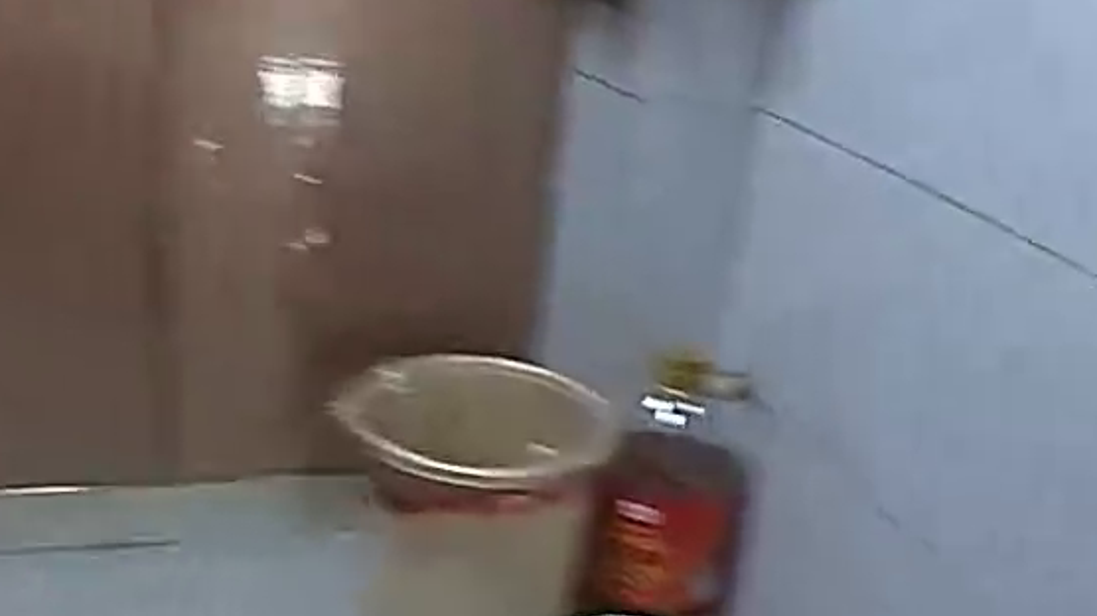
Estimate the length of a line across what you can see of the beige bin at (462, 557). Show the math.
Real size ≈ 21.9 cm
Opposite edges: (381, 507), (601, 471)
Size in the image = √((601 - 381)² + (507 - 471)²) = 223 px
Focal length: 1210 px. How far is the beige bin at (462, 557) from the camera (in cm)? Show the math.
Depth = focal length × real size / size in the image = 1210 × 21.9 / 223 = 118.8 cm
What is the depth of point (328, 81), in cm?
125.5
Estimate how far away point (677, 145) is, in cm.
126.2
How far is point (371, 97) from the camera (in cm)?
128.3
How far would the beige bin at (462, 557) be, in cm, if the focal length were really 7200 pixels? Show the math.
Depth = focal length × real size / size in the image = 7200 × 21.9 / 223 = 707.1 cm
